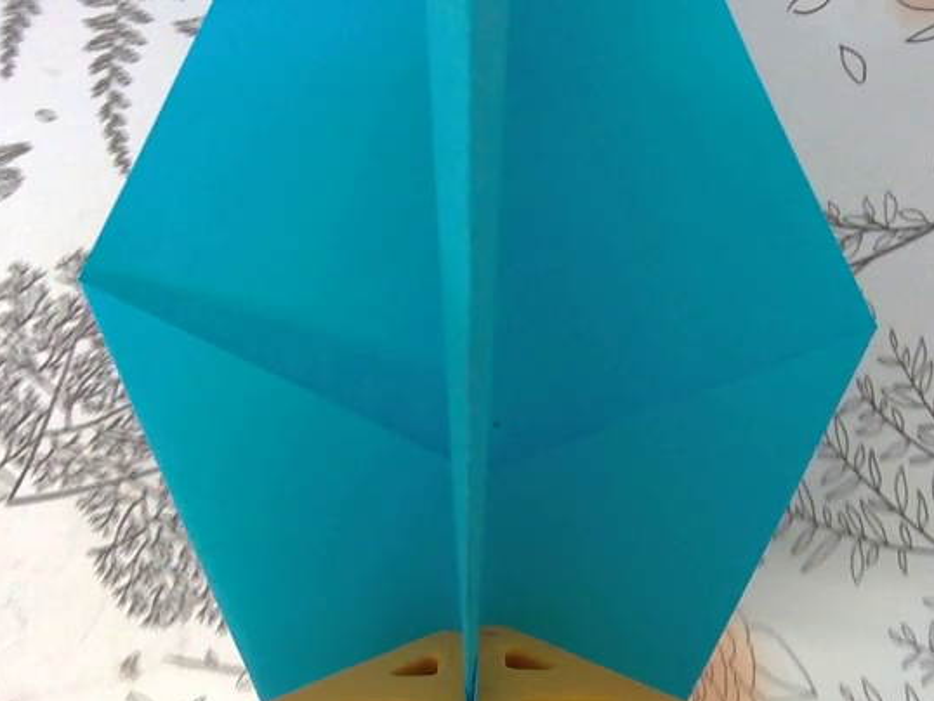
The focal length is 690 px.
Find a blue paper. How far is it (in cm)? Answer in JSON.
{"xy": [374, 356], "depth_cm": 8.1}
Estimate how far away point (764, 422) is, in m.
0.088
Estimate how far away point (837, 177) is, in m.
0.113
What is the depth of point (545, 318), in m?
0.082
